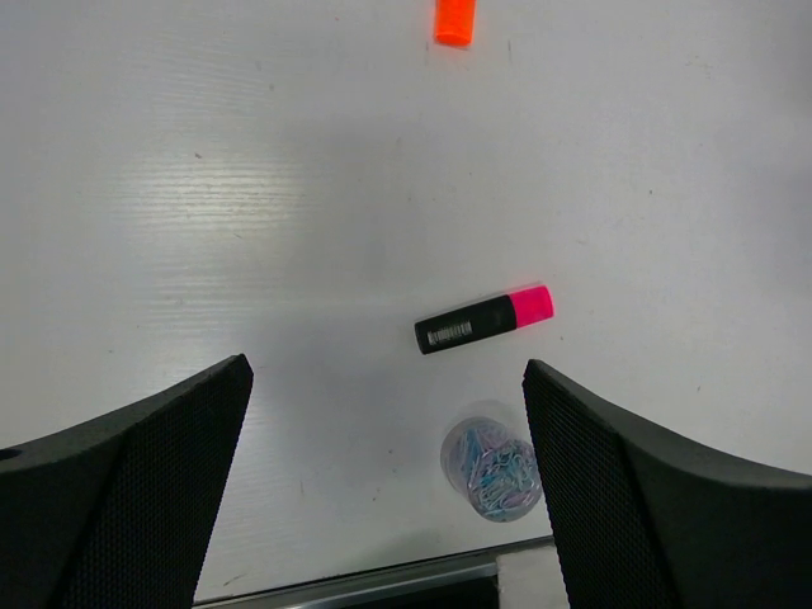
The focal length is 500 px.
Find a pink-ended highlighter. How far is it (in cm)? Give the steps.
Pixel: (503, 314)
Edges: (418, 340), (550, 299)
Apparent size = √((550 − 418)² + (340 − 299)²) = 138 px
Actual size ≈ 10.5 cm
Distance = focal length × actual size / apparent size = 500 × 10.5 / 138 = 38.0 cm
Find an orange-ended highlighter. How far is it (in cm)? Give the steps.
Pixel: (447, 22)
Edges: (435, 23), (473, 23)
Apparent size = 473 − 435 = 38 px
Actual size ≈ 2.7 cm
Distance = focal length × actual size / apparent size = 500 × 2.7 / 38 = 35.5 cm
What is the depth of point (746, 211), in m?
0.43
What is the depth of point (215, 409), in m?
0.12
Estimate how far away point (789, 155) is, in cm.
43.9
